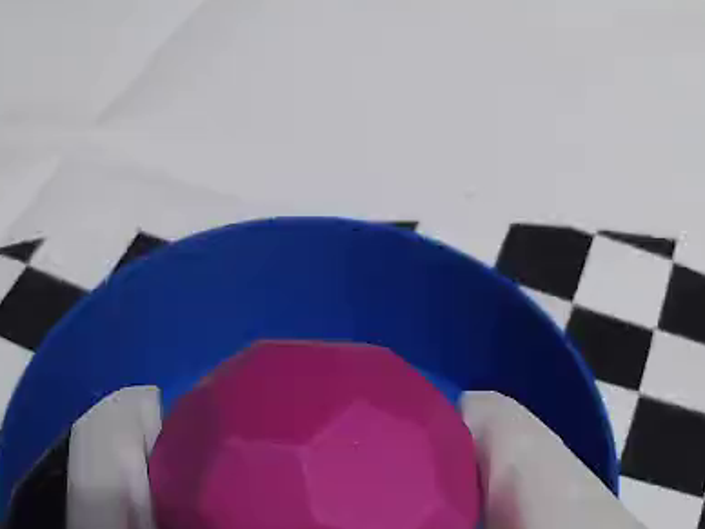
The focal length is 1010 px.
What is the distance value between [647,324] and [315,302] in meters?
0.07

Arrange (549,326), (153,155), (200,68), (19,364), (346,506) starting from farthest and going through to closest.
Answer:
(200,68) → (153,155) → (19,364) → (549,326) → (346,506)

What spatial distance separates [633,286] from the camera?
222 mm

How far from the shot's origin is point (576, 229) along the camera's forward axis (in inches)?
9.17

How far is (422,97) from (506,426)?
167 mm

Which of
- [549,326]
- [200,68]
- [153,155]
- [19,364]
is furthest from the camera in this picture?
[200,68]

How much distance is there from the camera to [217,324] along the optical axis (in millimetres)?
201

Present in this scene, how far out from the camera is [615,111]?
260 mm

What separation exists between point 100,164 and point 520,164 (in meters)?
0.11

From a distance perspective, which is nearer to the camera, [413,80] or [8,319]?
[8,319]

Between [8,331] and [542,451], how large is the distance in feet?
0.49

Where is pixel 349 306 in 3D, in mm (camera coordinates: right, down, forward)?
(-1, 8, 201)

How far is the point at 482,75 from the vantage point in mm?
269

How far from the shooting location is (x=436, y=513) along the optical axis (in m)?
0.10

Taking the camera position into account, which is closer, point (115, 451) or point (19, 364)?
point (115, 451)

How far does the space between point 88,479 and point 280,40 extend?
7.82 inches

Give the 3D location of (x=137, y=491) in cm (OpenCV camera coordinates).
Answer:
(-2.3, 2.5, 10.4)

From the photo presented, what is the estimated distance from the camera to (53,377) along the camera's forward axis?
0.17 metres

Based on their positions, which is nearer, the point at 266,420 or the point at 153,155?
the point at 266,420

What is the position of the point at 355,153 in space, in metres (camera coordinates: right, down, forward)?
(0.001, -0.028, 0.249)

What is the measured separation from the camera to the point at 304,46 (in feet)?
0.91

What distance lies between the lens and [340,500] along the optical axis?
0.314 ft

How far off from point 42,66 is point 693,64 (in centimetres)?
19.0
